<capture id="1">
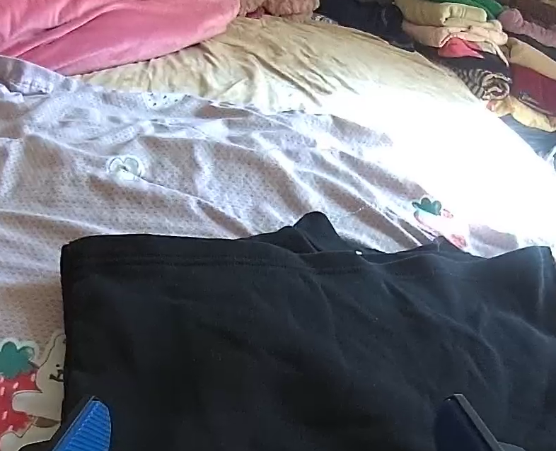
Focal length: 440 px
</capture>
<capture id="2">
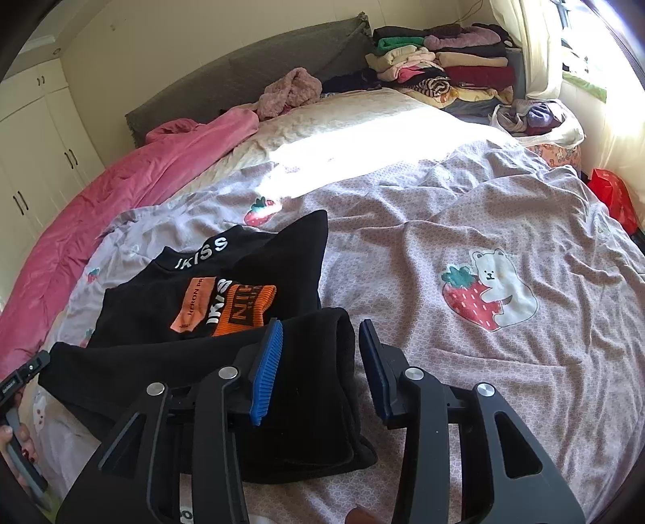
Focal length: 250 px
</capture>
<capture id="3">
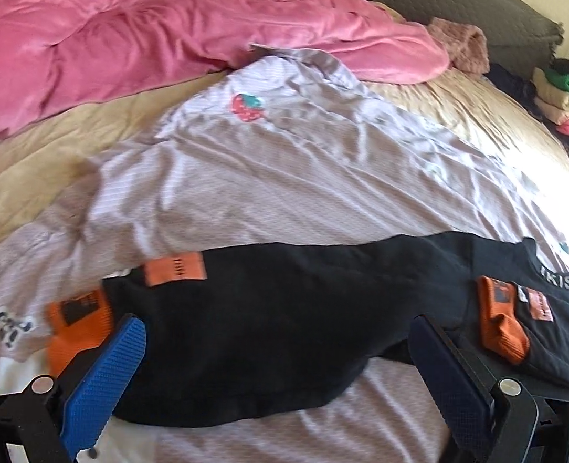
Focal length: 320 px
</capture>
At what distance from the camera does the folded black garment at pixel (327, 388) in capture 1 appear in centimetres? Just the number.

20.9

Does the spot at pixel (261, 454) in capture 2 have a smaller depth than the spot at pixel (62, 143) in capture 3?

Yes.

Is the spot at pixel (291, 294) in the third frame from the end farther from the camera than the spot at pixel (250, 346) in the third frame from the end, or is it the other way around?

spot at pixel (291, 294) in the third frame from the end

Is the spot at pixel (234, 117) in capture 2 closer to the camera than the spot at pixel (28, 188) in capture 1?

No.

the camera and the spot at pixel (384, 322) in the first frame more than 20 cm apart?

Yes.

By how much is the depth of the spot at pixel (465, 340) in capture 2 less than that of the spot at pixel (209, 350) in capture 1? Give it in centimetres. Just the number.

6.0

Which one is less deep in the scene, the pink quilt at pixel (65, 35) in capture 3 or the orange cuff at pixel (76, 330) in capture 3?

orange cuff

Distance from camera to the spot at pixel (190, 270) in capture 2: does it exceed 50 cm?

No.

